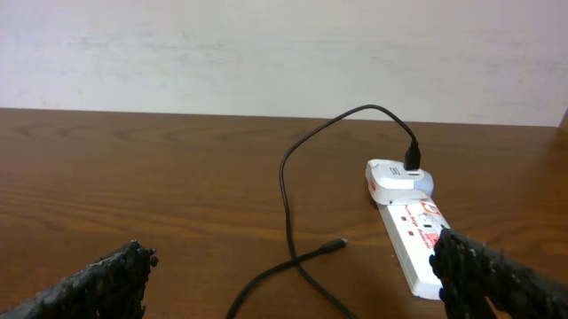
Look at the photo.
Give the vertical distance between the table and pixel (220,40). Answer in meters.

0.148m

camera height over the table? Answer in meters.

0.242m

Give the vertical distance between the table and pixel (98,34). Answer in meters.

0.155m

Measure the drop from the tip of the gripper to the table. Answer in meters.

0.163m

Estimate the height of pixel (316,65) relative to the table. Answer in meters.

0.107m

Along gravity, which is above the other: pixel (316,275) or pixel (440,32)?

pixel (440,32)

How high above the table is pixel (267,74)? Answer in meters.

0.087m

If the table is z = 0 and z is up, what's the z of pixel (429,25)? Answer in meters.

0.183m

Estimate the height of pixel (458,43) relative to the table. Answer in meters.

0.154m

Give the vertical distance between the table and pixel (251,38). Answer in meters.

0.153m

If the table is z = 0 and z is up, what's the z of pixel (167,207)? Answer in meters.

0.000m

